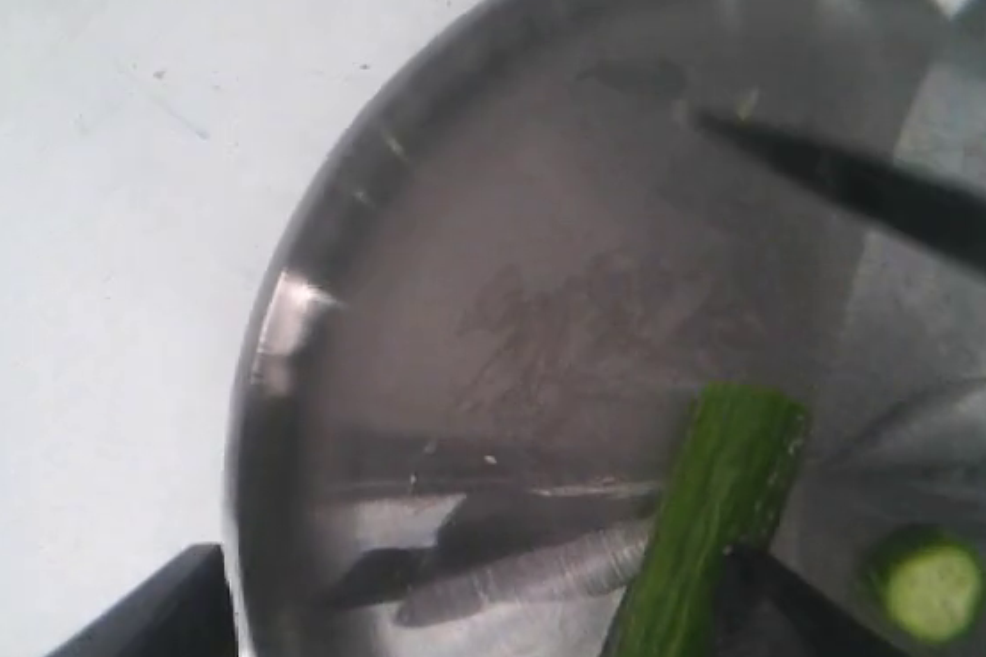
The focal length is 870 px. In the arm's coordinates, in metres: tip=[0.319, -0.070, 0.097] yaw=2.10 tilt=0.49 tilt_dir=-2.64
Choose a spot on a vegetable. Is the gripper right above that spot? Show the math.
Vegetable: at (689, 609)
Going straight down, the gripper lands at: (466, 558)
Offset right in the picture ≈ 0.042 m
Offset up in the picture ≈ -0.007 m
Picture right, in the arm's axes = (cos(yaw), sin(yaw)) = (cos(2.10), sin(2.10)) = (-0.505, 0.863)
Picture up, in the arm's axes = (-sin(yaw), cos(yaw)) = (-0.863, -0.505)
Move = offset right × picture right + offset up × picture up = 0.042 × (-0.505, 0.863) + (-0.007) × (-0.863, -0.505) = (-0.015, 0.040) m
Target = tip + move = (0.319, -0.070) + (-0.015, 0.040) = (0.304, -0.030) m
Distance to move = √((-0.015)² + 0.040²) = 0.043 m
Lined up (within 0.02 m)? 0.043 ≥ 0.02, so no
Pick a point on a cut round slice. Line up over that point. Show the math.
Cut round slice: at (929, 586)
Going straight down, the gripper lands at: (466, 558)
Offset right in the picture ≈ 0.104 m
Offset up in the picture ≈ -0.006 m
Picture right, in the arm's axes = (cos(yaw), sin(yaw)) = (cos(2.10), sin(2.10)) = (-0.505, 0.863)
Picture up, in the arm's axes = (-sin(yaw), cos(yaw)) = (-0.863, -0.505)
Move = offset right × picture right + offset up × picture up = 0.104 × (-0.505, 0.863) + (-0.006) × (-0.863, -0.505) = (-0.047, 0.093) m
Target = tip + move = (0.319, -0.070) + (-0.047, 0.093) = (0.272, 0.023) m
Distance to move = √((-0.047)² + 0.093²) = 0.104 m
Lined up already (within 0.02 m)? 0.104 ≥ 0.02, so no
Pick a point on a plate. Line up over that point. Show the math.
Plate: at (484, 307)
Going straight down, the gripper lands at: (466, 558)
Offset right in the picture ≈ 0.004 m
Offset up in the picture ≈ 0.059 m
Picture right, in the arm's axes = (cos(yaw), sin(yaw)) = (cos(2.10), sin(2.10)) = (-0.505, 0.863)
Picture up, in the arm's axes = (-sin(yaw), cos(yaw)) = (-0.863, -0.505)
Move = offset right × picture right + offset up × picture up = 0.004 × (-0.505, 0.863) + 0.059 × (-0.863, -0.505) = (-0.053, -0.026) m
Target = tip + move = (0.319, -0.070) + (-0.053, -0.026) = (0.266, -0.096) m
Distance to move = √((-0.053)² + (-0.026)²) = 0.059 m
Lined up already (within 0.02 m)? 0.059 ≥ 0.02, so no
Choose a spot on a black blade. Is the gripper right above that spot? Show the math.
Black blade: at (894, 189)
Going straight down, the gripper lands at: (466, 558)
Offset right in the picture ≈ 0.102 m
Offset up in the picture ≈ 0.087 m
Picture right, in the arm's axes = (cos(yaw), sin(yaw)) = (cos(2.10), sin(2.10)) = (-0.505, 0.863)
Picture up, in the arm's axes = (-sin(yaw), cos(yaw)) = (-0.863, -0.505)
Move = offset right × picture right + offset up × picture up = 0.102 × (-0.505, 0.863) + 0.087 × (-0.863, -0.505) = (-0.127, 0.044) m
Target = tip + move = (0.319, -0.070) + (-0.127, 0.044) = (0.192, -0.026) m
Distance to move = √((-0.127)² + 0.044²) = 0.134 m
Lined up (within 0.02 m)? 0.134 ≥ 0.02, so no
